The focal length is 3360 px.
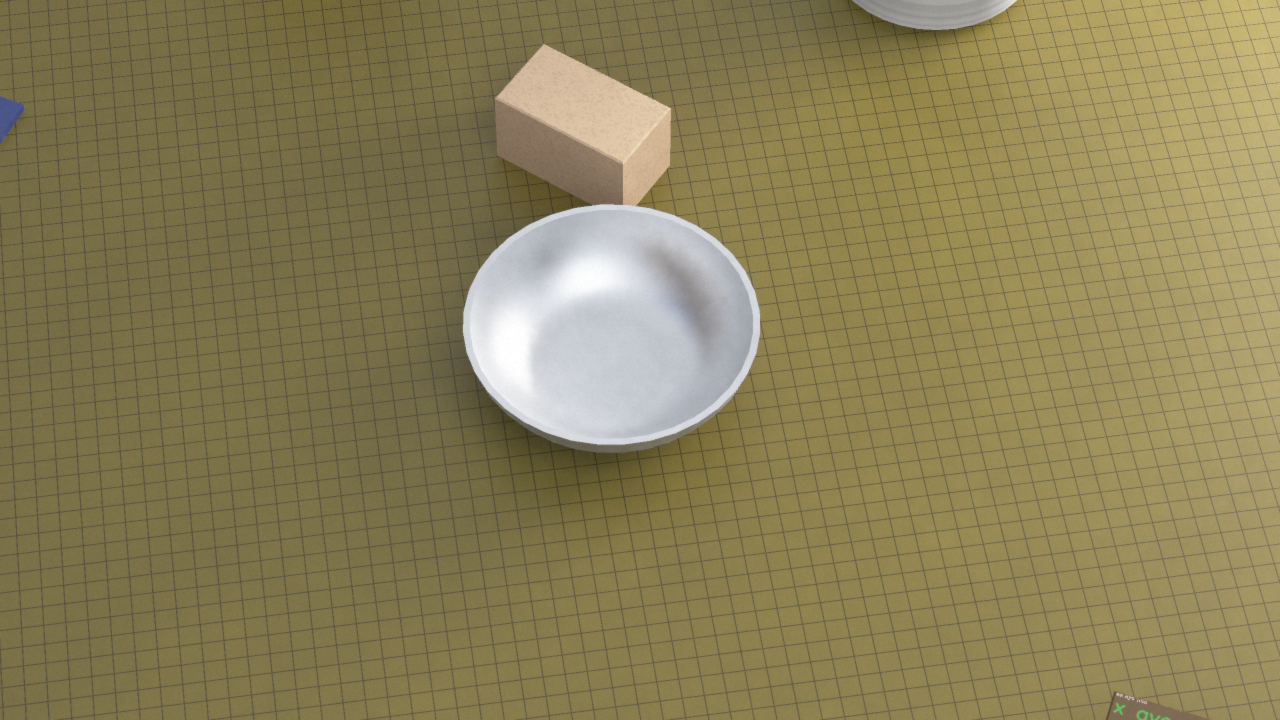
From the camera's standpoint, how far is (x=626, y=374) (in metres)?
1.450

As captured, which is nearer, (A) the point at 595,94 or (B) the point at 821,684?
(B) the point at 821,684

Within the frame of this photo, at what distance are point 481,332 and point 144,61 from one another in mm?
237

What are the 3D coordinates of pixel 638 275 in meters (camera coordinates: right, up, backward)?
(-0.001, 0.037, -1.472)

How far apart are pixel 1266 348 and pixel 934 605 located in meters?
0.200

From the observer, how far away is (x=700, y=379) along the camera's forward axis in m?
1.445

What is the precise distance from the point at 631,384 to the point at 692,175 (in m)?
0.122

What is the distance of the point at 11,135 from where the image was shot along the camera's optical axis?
1531 millimetres

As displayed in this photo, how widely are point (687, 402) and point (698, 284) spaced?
0.187 ft

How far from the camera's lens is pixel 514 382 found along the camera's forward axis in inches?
56.67

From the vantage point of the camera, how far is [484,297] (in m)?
1.444

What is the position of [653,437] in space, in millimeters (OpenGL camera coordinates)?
(6, -32, -1392)

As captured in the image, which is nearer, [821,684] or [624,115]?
[821,684]

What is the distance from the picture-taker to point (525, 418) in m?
1.398

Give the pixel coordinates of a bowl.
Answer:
(611, 327)

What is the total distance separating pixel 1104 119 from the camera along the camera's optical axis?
1.539 meters

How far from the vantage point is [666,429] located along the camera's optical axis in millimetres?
1424
